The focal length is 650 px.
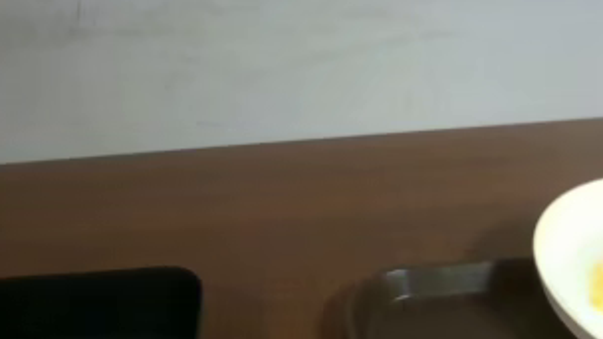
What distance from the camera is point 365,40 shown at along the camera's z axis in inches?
23.67

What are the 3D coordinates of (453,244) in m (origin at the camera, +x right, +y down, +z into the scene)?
(0.105, 0.053, 0.452)

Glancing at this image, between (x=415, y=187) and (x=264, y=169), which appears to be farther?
(x=264, y=169)

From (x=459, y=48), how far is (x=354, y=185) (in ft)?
0.566

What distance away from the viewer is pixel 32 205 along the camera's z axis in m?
0.542

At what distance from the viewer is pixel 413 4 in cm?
59.1

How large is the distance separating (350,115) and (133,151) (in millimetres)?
214

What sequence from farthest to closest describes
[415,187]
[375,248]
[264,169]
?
[264,169], [415,187], [375,248]

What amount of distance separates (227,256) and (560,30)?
1.235 ft

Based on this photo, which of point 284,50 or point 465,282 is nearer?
point 465,282

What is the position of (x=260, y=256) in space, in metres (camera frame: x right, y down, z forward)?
(-0.029, 0.062, 0.449)

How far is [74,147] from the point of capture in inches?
24.60

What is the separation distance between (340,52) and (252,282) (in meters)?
0.265

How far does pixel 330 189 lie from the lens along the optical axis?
1.763 feet

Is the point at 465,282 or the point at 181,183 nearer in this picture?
the point at 465,282

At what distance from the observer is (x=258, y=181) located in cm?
55.9

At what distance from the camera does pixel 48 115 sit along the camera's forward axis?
61.0 cm

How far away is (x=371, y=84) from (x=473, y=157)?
117 millimetres

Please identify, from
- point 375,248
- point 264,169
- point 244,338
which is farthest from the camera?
point 264,169

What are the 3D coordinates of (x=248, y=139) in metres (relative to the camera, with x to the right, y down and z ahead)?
(-0.053, -0.028, 0.634)

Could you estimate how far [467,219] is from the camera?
48.3cm

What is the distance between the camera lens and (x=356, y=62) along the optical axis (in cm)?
60.9

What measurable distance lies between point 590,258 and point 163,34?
0.395 m
